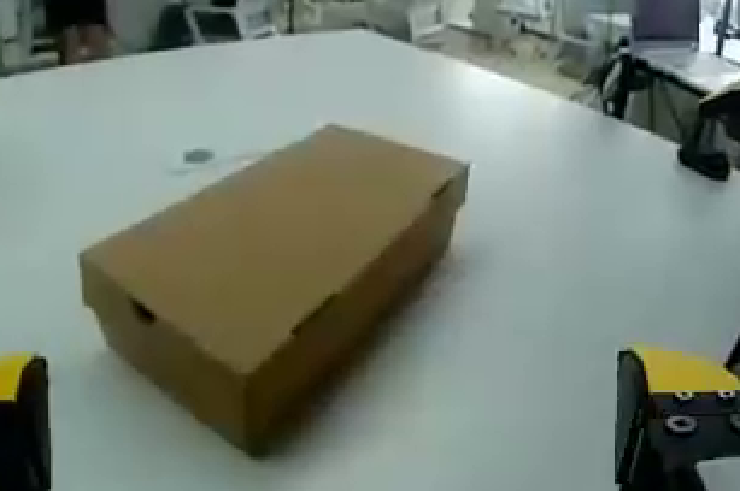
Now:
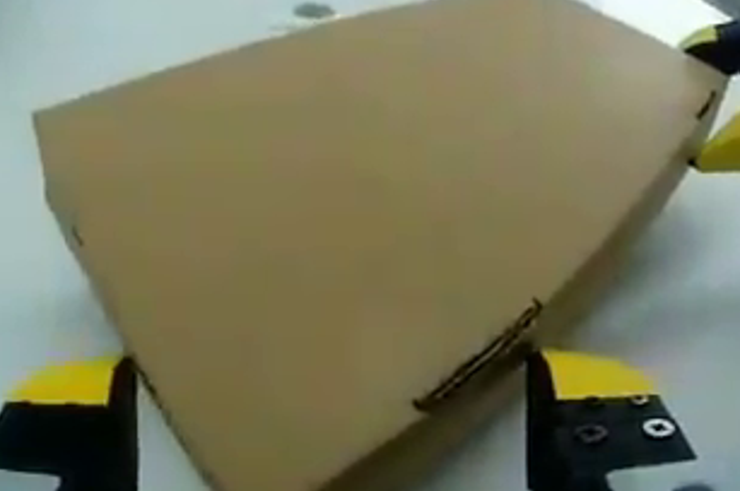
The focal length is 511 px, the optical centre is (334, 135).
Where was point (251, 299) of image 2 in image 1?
[223, 309]
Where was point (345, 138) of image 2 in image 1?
[245, 244]
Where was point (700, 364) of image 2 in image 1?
[482, 337]
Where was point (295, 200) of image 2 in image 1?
[229, 272]
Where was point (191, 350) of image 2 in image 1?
[205, 328]
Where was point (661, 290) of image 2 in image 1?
[451, 301]
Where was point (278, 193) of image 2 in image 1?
[221, 271]
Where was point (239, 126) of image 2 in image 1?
[195, 245]
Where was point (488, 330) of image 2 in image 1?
[313, 306]
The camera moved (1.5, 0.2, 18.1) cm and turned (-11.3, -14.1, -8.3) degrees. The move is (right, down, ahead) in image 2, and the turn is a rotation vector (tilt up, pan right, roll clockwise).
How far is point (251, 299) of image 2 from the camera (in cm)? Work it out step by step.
Match in image 1: (223, 309)
Lens distortion: too large to triangulate
Estimated depth ≈ 10.2 cm
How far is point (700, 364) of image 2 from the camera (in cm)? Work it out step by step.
Match in image 1: (482, 337)
Lens distortion: too large to triangulate
Estimated depth ≈ 17.6 cm
